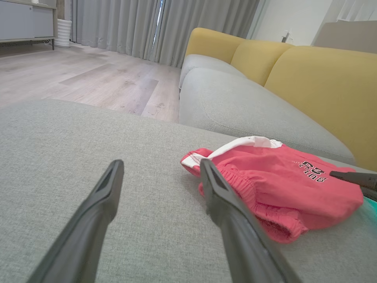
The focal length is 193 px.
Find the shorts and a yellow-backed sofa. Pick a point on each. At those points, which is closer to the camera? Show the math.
Shorts: at (274, 184), depth ~ 18.3 cm
Yellow-backed sofa: at (322, 75), depth ~ 92.4 cm
Depths: 18.3 < 92.4
Closer to the camera: shorts
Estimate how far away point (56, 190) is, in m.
0.194
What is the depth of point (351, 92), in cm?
74.2
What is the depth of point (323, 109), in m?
0.863
